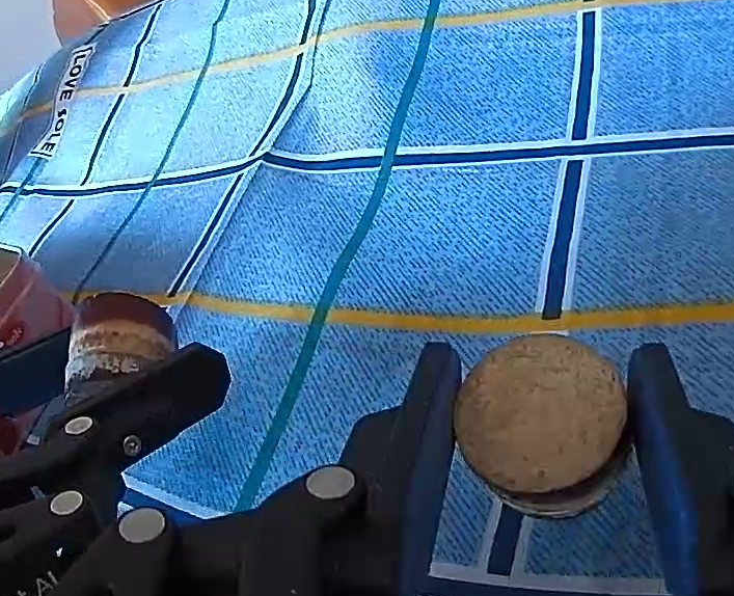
For this image, determine the depth of the round tan sandwich biscuit at (x=540, y=424). Answer: 10.5 centimeters.
Could you tell me how far apart point (x=158, y=238) and point (x=487, y=447) really are? Answer: 23.0 centimeters.
Point (x=224, y=427) — depth? Answer: 20.0 centimeters.
Estimate the camera's range to point (x=417, y=4). Answer: 28.7 centimeters.
Need depth of point (x=451, y=114) from the camera. Answer: 25.4 centimeters.
Give the depth of point (x=158, y=238) relative to the camera. Answer: 29.7 centimeters.
